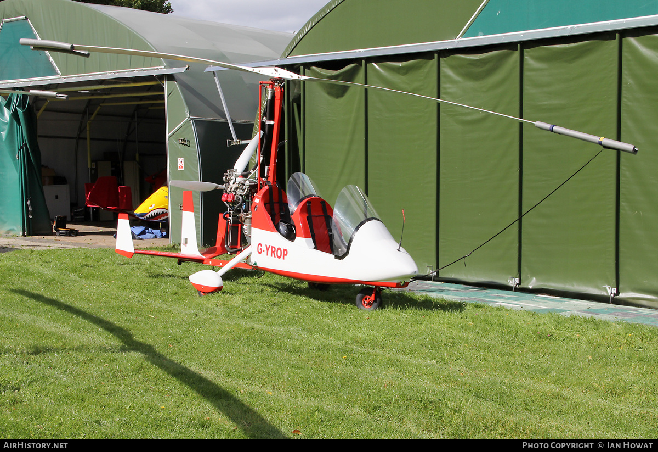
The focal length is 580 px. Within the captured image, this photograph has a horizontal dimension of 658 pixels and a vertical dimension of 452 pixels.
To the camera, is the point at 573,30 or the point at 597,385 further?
the point at 573,30

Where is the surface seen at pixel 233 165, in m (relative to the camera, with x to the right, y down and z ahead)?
(-2.11, -1.34, 12.80)

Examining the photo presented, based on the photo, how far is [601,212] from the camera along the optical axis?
8.03m

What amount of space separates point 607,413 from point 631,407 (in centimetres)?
26

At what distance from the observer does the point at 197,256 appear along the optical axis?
9.03 meters

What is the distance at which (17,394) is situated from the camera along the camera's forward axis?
417 cm

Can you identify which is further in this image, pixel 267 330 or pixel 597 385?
pixel 267 330

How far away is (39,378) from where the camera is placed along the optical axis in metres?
4.48

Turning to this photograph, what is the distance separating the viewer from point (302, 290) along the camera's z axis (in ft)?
27.3

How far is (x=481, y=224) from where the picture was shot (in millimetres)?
9109

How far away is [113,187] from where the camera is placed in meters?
18.7

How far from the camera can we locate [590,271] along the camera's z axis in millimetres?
8156

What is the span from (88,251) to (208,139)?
334 cm

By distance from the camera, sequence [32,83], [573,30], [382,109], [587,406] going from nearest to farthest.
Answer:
1. [587,406]
2. [573,30]
3. [382,109]
4. [32,83]

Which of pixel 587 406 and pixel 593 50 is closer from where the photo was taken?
pixel 587 406

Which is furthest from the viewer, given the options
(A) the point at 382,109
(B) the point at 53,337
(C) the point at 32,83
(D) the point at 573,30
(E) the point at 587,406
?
(C) the point at 32,83

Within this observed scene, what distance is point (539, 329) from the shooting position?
20.2 ft

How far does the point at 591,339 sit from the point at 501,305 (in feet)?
6.39

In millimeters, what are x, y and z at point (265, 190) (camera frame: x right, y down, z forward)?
(-885, -490, 8125)

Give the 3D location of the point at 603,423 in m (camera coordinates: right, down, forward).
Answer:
(1.83, 1.31, 3.87)

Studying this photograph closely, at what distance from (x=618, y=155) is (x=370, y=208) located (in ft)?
11.6

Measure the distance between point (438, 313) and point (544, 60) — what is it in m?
4.19

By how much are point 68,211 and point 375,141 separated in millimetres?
14054
